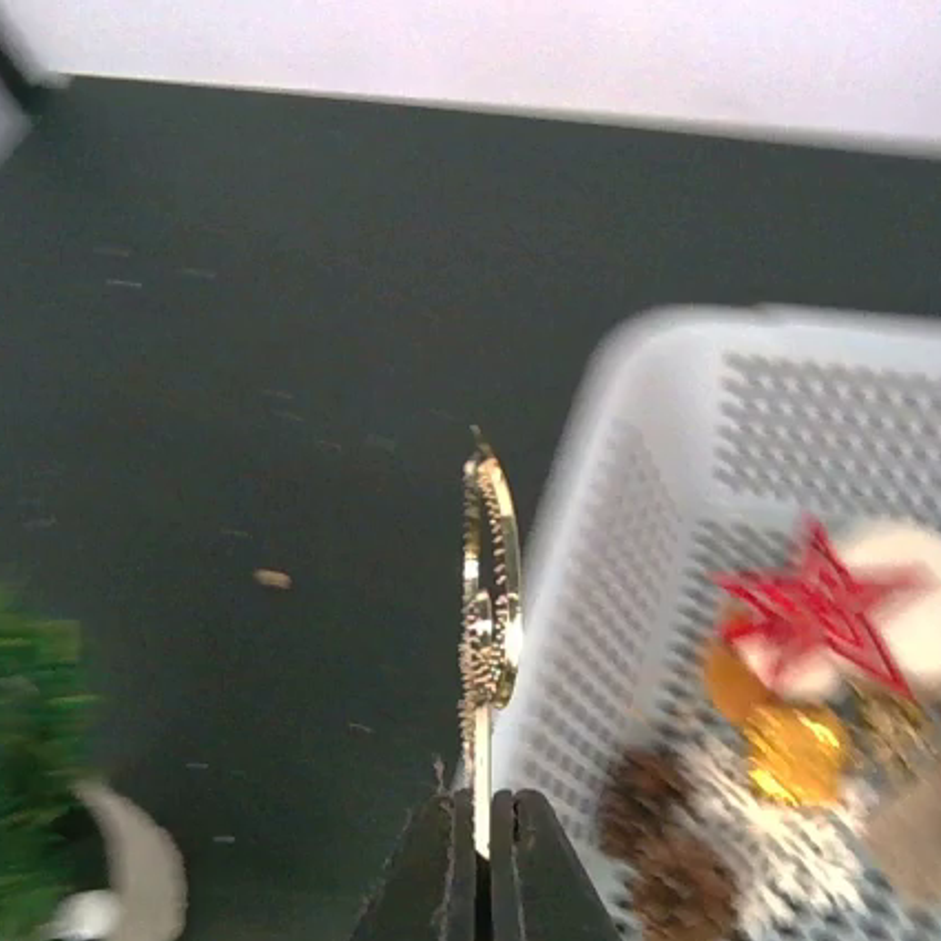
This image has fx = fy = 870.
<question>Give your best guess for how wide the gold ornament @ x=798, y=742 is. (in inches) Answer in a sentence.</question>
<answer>The physical width of the gold ornament @ x=798, y=742 comes out to 1.5 inches.</answer>
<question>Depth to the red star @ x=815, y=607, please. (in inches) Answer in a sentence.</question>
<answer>The red star @ x=815, y=607 lies at roughly 15.0 inches from the camera.</answer>
